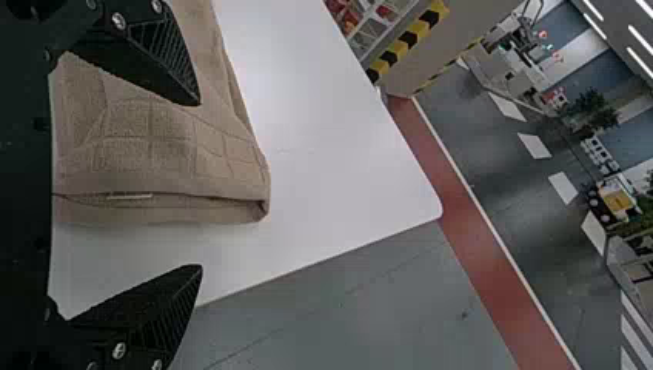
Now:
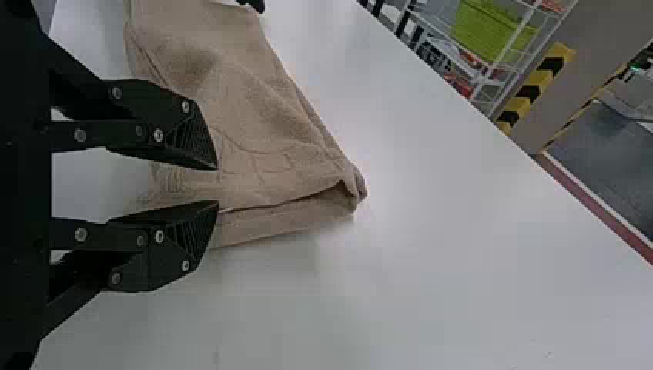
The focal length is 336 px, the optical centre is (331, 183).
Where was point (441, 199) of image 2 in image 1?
[274, 61]
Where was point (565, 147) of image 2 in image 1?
[429, 97]
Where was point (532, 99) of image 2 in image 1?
[409, 45]
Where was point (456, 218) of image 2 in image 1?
[281, 74]
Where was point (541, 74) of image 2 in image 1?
[420, 24]
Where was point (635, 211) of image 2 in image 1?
[462, 158]
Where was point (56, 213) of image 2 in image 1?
out of view
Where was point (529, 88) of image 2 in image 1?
[409, 34]
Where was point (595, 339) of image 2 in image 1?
[344, 155]
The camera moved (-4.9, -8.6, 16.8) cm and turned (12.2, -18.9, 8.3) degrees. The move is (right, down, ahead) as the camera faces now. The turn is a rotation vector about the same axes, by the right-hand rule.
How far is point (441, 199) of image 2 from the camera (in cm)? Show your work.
Match in image 1: (274, 61)
Lens distortion: small
With the camera's turn undone = (274, 61) rotated by (-12.2, 18.9, -8.3) degrees = (375, 139)
Parallax in x = 375 - 441 = -66 px
Pixels from centre = 375 - 331 = 44 px
Depth = (focal length · move right - pixels from centre · move ahead) / parallax = (336 · (-4.9) - 44 · 16.8) / (-66) = (-1646.4 - 739.2) / (-66) = -2385.6 / (-66) = 36.1 cm
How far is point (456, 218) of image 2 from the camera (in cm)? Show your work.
Match in image 1: (281, 74)
Lens distortion: small
With the camera's turn undone = (281, 74) rotated by (-12.2, 18.9, -8.3) degrees = (383, 149)
Parallax in x = 383 - 456 = -73 px
Pixels from centre = 383 - 331 = 52 px
Depth = (focal length · move right - pixels from centre · move ahead) / parallax = (336 · (-4.9) - 52 · 16.8) / (-73) = (-1646.4 - 873.6) / (-73) = -2520 / (-73) = 34.5 cm
